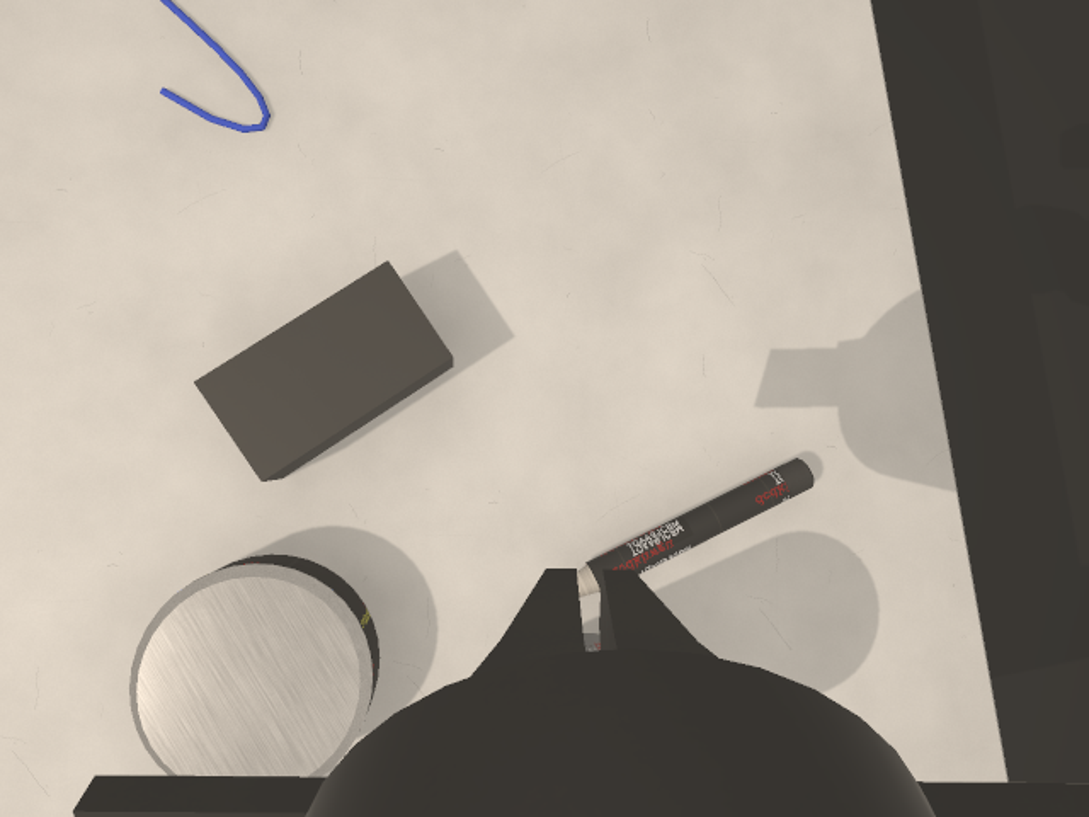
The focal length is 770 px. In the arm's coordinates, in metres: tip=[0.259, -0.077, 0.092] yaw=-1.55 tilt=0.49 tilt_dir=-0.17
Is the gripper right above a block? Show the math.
Block: at (325, 373)
Where the gripper would land: (515, 517)
Error right in the image ≈ -0.074 m
Error up in the image ≈ 0.055 m
Image right, in the arm's axes = (cos(yaw), sin(yaw)) = (cos(-1.55), sin(-1.55)) = (0.021, -1.000)
Image up, in the arm's axes = (-sin(yaw), cos(yaw)) = (1.000, 0.021)
Move = error right · image right + error up · image up = -0.074 · (0.021, -1.000) + 0.055 · (1.000, 0.021) = (0.053, 0.075) m
New position = tip + move = (0.259, -0.077) + (0.053, 0.075) = (0.312, -0.002) m
Distance to move = √(0.053² + 0.075²) = 0.092 m
Lined up (within 0.02 m)? 0.092 ≥ 0.02, so no
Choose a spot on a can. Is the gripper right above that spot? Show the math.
Can: at (256, 671)
Where the gripper would land: (515, 517)
Error right in the image ≈ -0.095 m
Error up in the image ≈ -0.053 m
Image right, in the arm's axes = (cos(yaw), sin(yaw)) = (cos(-1.55), sin(-1.55)) = (0.021, -1.000)
Image up, in the arm's axes = (-sin(yaw), cos(yaw)) = (1.000, 0.021)
Move = error right · image right + error up · image up = -0.095 · (0.021, -1.000) + (-0.053) · (1.000, 0.021) = (-0.055, 0.094) m
New position = tip + move = (0.259, -0.077) + (-0.055, 0.094) = (0.204, 0.017) m
Distance to move = √((-0.055)² + 0.094²) = 0.109 m
Lined up (within 0.02 m)? 0.109 ≥ 0.02, so no
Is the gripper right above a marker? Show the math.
Marker: at (700, 525)
Where the gripper would land: (515, 517)
Error right in the image ≈ 0.075 m
Error up in the image ≈ -0.003 m
Image right, in the arm's axes = (cos(yaw), sin(yaw)) = (cos(-1.55), sin(-1.55)) = (0.021, -1.000)
Image up, in the arm's axes = (-sin(yaw), cos(yaw)) = (1.000, 0.021)
Move = error right · image right + error up · image up = 0.075 · (0.021, -1.000) + (-0.003) · (1.000, 0.021) = (-0.001, -0.075) m
New position = tip + move = (0.259, -0.077) + (-0.001, -0.075) = (0.258, -0.152) m
Distance to move = √((-0.001)² + (-0.075)²) = 0.075 m
Lined up (within 0.02 m)? 0.075 ≥ 0.02, so no
